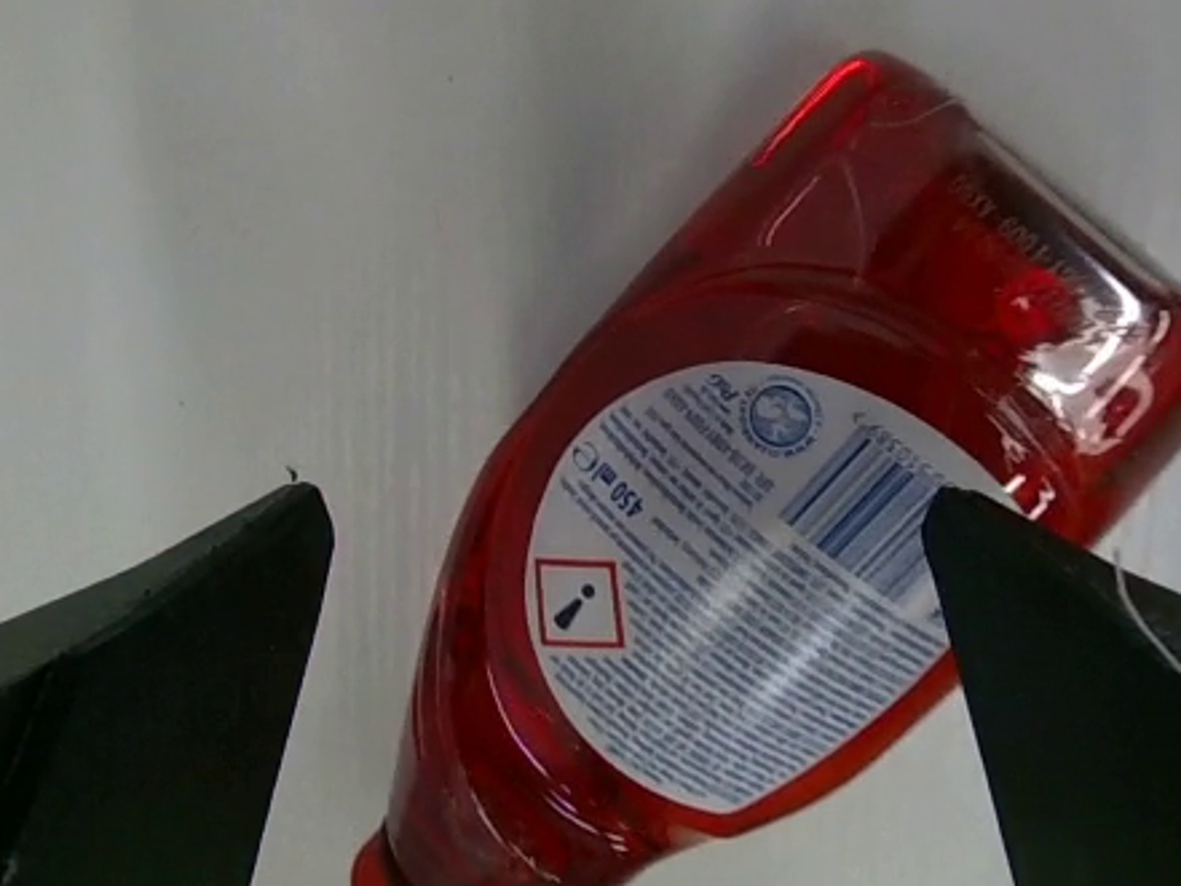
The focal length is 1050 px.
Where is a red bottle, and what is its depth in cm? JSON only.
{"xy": [684, 630], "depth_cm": 18.0}
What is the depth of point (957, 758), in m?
0.225
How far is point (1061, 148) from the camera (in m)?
0.196
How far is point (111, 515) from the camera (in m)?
0.246
